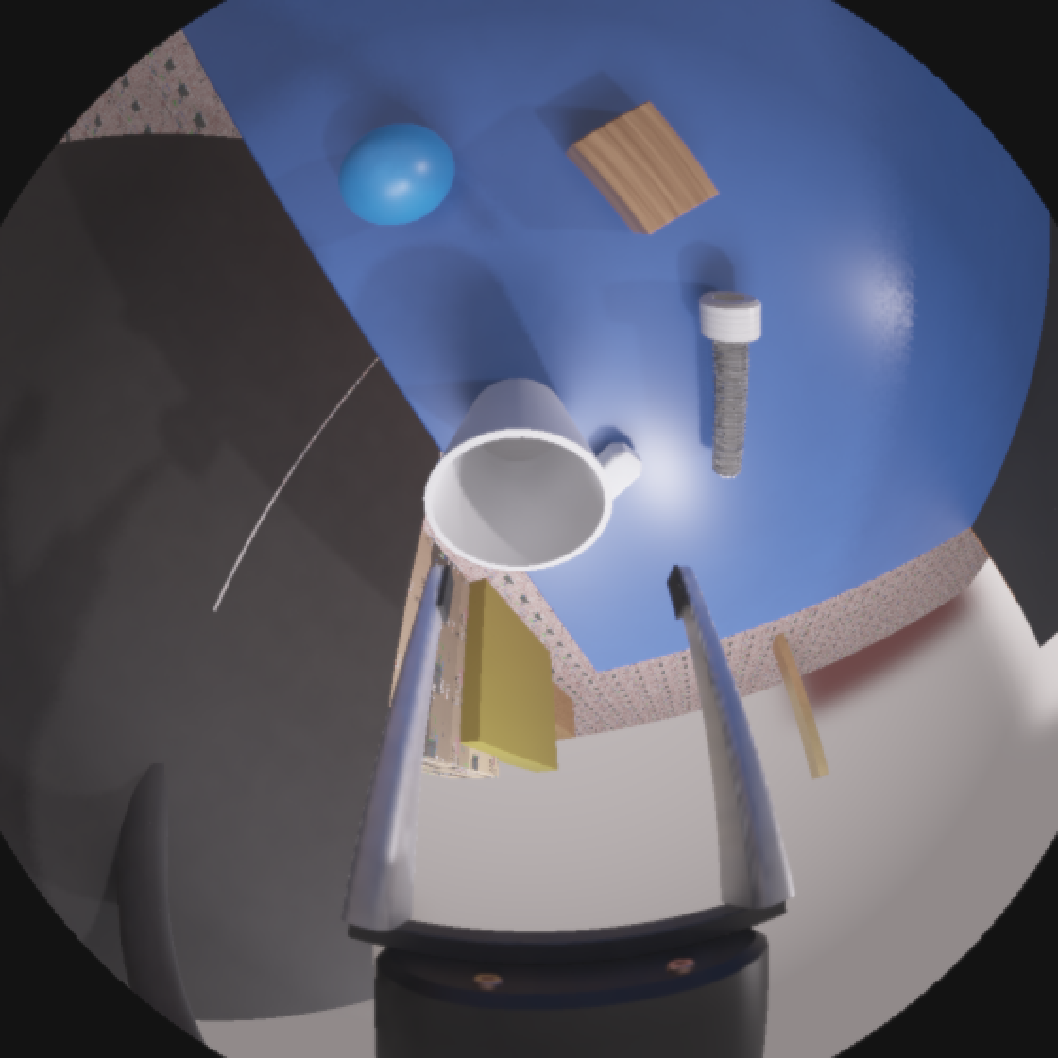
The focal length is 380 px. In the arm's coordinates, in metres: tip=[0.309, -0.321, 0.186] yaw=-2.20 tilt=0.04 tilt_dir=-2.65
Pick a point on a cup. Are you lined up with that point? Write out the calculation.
Cup: at (518, 482)
Where the gripper would land: (543, 410)
Offset right in the picture ~ -0.015 m
Offset up in the picture ~ -0.037 m
Picture right, in the arm's axes = (cos(yaw), sin(yaw)) = (cos(-2.20), sin(-2.20)) = (-0.589, -0.808)
Picture up, in the arm's axes = (-sin(yaw), cos(yaw)) = (0.808, -0.589)
Move = offset right * picture right + offset up * picture up = -0.015 * (-0.589, -0.808) + (-0.037) * (0.808, -0.589) = (-0.021, 0.034) m
Target = tip + move = (0.309, -0.321) + (-0.021, 0.034) = (0.288, -0.287) m
Length of the move = sqrt((-0.021)**2 + 0.034**2) = 0.040 m
Lined up (within 0.02 m)? 0.040 >= 0.02, so no
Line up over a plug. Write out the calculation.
Plug: at (620, 465)
Where the gripper would land: (543, 410)
Offset right in the picture ~ 0.044 m
Offset up in the picture ~ -0.028 m
Picture right, in the arm's axes = (cos(yaw), sin(yaw)) = (cos(-2.20), sin(-2.20)) = (-0.589, -0.808)
Picture up, in the arm's axes = (-sin(yaw), cos(yaw)) = (0.808, -0.589)
Move = offset right * picture right + offset up * picture up = 0.044 * (-0.589, -0.808) + (-0.028) * (0.808, -0.589) = (-0.049, -0.019) m
Target = tip + move = (0.309, -0.321) + (-0.049, -0.019) = (0.260, -0.340) m
Length of the move = sqrt((-0.049)**2 + (-0.019)**2) = 0.053 m
Already lined up (within 0.02 m)? 0.053 >= 0.02, so no
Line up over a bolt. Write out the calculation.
Bolt: at (730, 371)
Where the gripper would land: (543, 410)
Offset right in the picture ~ 0.093 m
Offset up in the picture ~ 0.038 m
Picture right, in the arm's axes = (cos(yaw), sin(yaw)) = (cos(-2.20), sin(-2.20)) = (-0.589, -0.808)
Picture up, in the arm's axes = (-sin(yaw), cos(yaw)) = (0.808, -0.589)
Move = offset right * picture right + offset up * picture up = 0.093 * (-0.589, -0.808) + 0.038 * (0.808, -0.589) = (-0.024, -0.098) m
Target = tip + move = (0.309, -0.321) + (-0.024, -0.098) = (0.285, -0.419) m
Length of the move = sqrt((-0.024)**2 + (-0.098)**2) = 0.101 m
Already lined up (within 0.02 m)? 0.101 >= 0.02, so no
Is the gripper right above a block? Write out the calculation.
Block: at (643, 169)
Where the gripper would land: (543, 410)
Offset right in the picture ~ 0.036 m
Offset up in the picture ~ 0.128 m
Picture right, in the arm's axes = (cos(yaw), sin(yaw)) = (cos(-2.20), sin(-2.20)) = (-0.589, -0.808)
Picture up, in the arm's axes = (-sin(yaw), cos(yaw)) = (0.808, -0.589)
Move = offset right * picture right + offset up * picture up = 0.036 * (-0.589, -0.808) + 0.128 * (0.808, -0.589) = (0.082, -0.104) m
Target = tip + move = (0.309, -0.321) + (0.082, -0.104) = (0.391, -0.425) m
Length of the move = sqrt(0.082**2 + (-0.104)**2) = 0.132 m
Lined up (within 0.02 m)? 0.132 >= 0.02, so no
